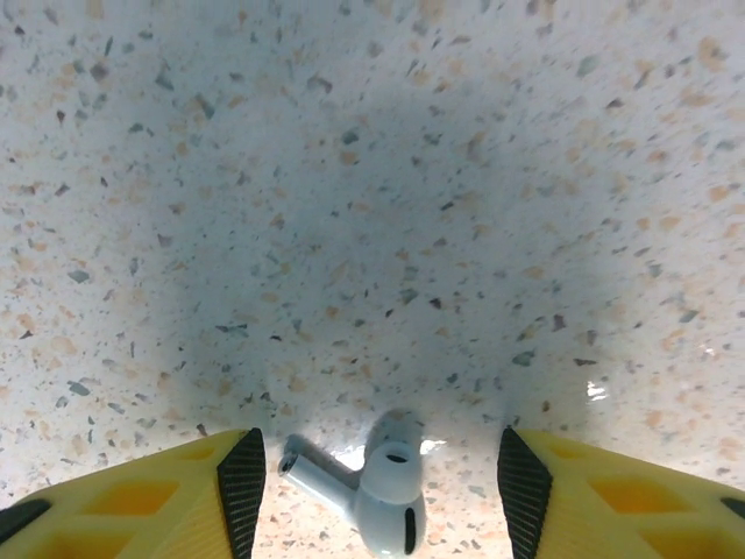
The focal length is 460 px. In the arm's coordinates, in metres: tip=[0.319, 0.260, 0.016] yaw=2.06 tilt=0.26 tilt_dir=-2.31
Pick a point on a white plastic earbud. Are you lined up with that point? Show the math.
White plastic earbud: at (384, 509)
Going straight down, the gripper lands at: (381, 448)
Gap right in the picture ≈ 0.002 m
Gap up in the picture ≈ -0.010 m
Picture right, in the arm's axes = (cos(yaw), sin(yaw)) = (cos(2.06), sin(2.06)) = (-0.470, 0.883)
Picture up, in the arm's axes = (-sin(yaw), cos(yaw)) = (-0.883, -0.470)
Move = gap right × picture right + gap up × picture up = 0.002 × (-0.470, 0.883) + (-0.010) × (-0.883, -0.470) = (0.008, 0.006) m
Goal = tip + move = (0.319, 0.260) + (0.008, 0.006) = (0.327, 0.266) m
Length of the move = √(0.008² + 0.006²) = 0.010 m
Lined up (within 0.02 m)? 0.010 < 0.02, so yes
